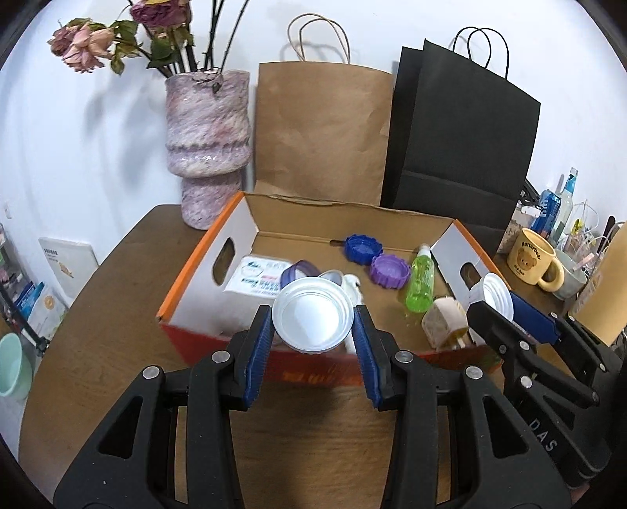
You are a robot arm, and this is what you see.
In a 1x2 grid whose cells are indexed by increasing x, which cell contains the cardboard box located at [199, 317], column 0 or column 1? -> column 0
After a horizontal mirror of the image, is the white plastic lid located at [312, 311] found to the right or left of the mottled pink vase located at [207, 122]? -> left
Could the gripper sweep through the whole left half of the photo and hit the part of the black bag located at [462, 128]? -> no
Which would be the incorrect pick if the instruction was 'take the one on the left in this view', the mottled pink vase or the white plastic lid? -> the white plastic lid
